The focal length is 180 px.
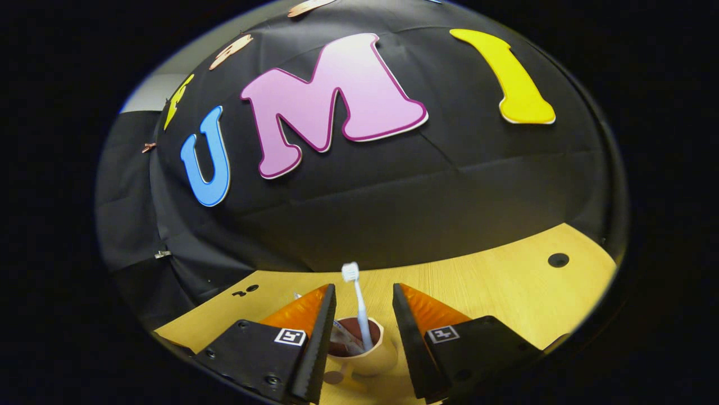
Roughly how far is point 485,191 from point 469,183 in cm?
4.1

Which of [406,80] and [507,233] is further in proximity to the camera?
[507,233]

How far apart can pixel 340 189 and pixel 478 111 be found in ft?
1.029

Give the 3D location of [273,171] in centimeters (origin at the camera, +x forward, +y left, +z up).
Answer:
(34.0, 18.1, 8.5)

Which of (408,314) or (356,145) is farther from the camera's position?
(356,145)

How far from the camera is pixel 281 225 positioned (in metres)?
0.410

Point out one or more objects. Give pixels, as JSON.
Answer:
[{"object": "toothbrush", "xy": [359, 307]}]

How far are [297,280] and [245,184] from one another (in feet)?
1.114

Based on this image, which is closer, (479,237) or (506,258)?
(506,258)

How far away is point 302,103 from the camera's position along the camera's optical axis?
0.275 meters

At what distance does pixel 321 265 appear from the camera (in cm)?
46.7

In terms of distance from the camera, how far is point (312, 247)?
43.0 cm

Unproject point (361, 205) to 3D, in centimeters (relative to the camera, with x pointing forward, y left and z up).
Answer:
(34.2, -0.2, 0.6)

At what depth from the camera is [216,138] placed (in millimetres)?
327

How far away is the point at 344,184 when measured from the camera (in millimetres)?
329

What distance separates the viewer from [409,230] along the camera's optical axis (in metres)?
0.349

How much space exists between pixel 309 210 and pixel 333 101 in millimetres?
250

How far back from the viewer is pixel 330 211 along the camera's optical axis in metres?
0.362
